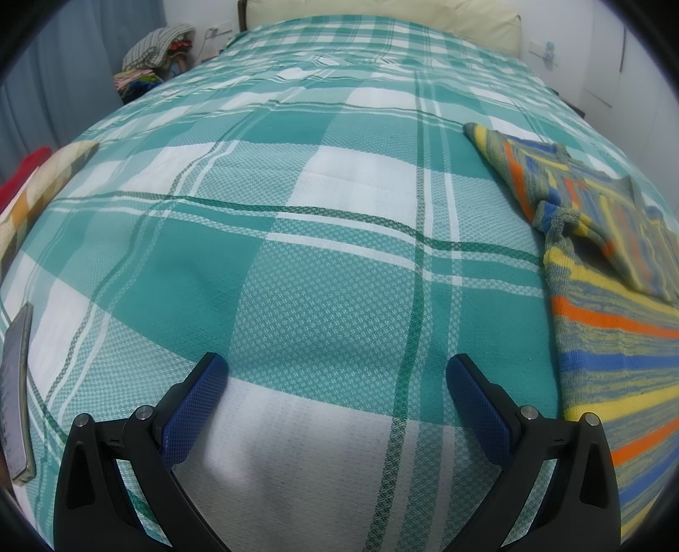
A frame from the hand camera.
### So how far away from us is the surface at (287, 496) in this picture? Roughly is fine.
About 0.06 m from the camera.

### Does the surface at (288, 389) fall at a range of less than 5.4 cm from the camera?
No.

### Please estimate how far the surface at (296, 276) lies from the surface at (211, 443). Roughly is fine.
Roughly 0.07 m in a straight line.

